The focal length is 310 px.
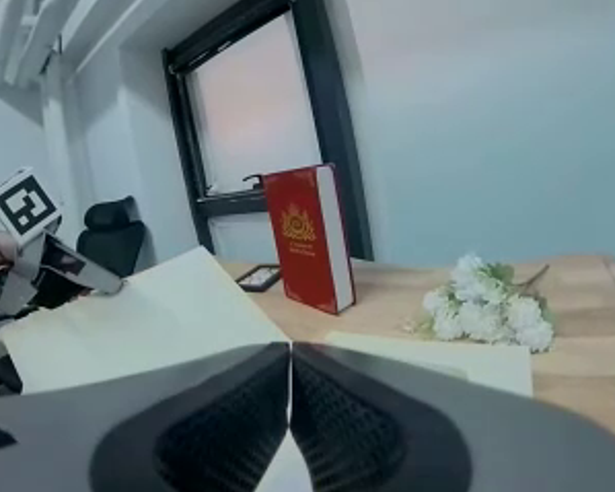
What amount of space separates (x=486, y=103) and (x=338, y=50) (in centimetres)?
55.4

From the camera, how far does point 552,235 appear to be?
83.4cm

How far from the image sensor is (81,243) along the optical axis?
57.63 inches

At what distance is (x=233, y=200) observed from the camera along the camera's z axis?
1.469 meters

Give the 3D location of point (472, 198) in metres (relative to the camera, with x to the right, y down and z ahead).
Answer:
(0.531, -0.138, 0.935)

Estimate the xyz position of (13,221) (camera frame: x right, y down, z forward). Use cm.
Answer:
(-31.0, -1.3, 25.2)

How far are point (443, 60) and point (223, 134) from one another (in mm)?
1044

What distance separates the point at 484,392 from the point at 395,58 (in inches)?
42.86

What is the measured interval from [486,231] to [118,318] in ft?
3.324

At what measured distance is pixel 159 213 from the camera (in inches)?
57.16

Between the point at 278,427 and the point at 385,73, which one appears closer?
the point at 278,427

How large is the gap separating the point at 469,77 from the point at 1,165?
8.411 ft

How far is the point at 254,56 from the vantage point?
1.169 metres

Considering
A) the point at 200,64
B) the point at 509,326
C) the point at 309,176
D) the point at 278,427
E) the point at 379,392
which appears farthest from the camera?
the point at 200,64

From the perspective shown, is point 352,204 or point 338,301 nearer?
point 338,301

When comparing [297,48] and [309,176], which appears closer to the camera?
[309,176]

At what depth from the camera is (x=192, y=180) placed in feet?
5.103

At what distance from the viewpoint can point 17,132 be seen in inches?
58.59

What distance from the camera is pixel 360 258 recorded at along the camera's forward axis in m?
1.152

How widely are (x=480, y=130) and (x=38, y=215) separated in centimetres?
105.9

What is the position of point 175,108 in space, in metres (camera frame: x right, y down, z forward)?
(-0.699, -0.713, 1.445)

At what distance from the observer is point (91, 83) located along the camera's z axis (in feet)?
4.666

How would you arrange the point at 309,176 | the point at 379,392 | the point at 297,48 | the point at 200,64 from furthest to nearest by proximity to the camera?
1. the point at 200,64
2. the point at 297,48
3. the point at 309,176
4. the point at 379,392
